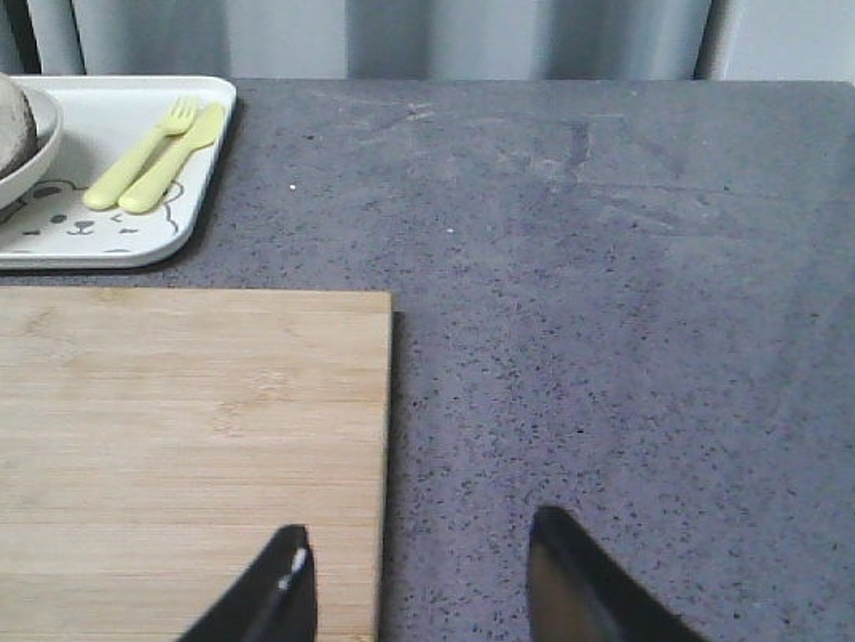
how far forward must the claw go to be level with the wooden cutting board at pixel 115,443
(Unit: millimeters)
197 mm

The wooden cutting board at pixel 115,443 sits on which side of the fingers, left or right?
Left

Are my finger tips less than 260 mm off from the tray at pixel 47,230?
Nope

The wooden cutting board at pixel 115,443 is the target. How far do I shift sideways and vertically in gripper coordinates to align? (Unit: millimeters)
Left: 128 mm; down: 77 mm

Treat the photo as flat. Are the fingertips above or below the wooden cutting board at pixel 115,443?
Below

